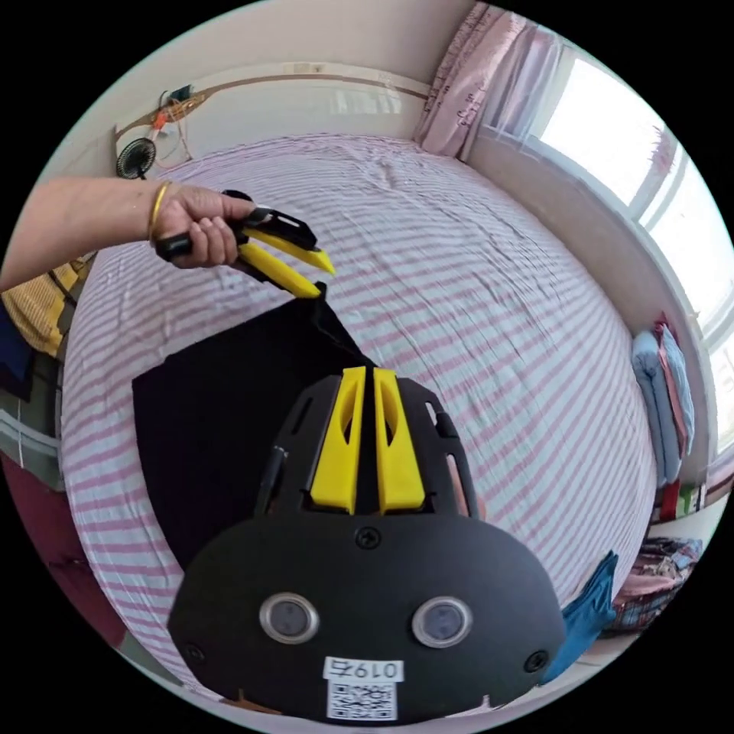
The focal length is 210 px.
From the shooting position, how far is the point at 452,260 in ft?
1.748

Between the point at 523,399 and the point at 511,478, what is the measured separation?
16.5 cm

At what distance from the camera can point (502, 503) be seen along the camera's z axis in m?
0.295

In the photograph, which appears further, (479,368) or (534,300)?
(534,300)

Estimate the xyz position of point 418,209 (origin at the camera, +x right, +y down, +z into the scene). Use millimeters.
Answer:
(177, -598, 648)

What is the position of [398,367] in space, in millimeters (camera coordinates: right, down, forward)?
(49, -9, 372)

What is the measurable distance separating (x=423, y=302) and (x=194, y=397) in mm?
474

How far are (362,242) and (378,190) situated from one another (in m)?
0.426

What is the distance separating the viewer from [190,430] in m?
0.256

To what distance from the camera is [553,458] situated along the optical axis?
34.0cm

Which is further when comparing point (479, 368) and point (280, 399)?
point (479, 368)

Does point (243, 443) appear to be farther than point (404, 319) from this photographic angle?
No

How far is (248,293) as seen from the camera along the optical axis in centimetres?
39.8

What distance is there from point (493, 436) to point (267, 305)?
1.648 feet

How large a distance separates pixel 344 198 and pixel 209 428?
799 millimetres

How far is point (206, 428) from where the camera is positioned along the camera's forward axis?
0.263m

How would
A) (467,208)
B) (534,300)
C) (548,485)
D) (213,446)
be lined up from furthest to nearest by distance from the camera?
1. (467,208)
2. (534,300)
3. (548,485)
4. (213,446)

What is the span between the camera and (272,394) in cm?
29.9

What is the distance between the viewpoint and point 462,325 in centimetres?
43.4

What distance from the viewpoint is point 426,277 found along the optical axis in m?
0.483

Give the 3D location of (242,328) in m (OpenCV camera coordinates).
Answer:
(-0.218, -0.075, 0.324)

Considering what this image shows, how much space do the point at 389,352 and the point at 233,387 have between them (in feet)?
0.880

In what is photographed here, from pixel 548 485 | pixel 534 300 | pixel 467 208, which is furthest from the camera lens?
pixel 467 208
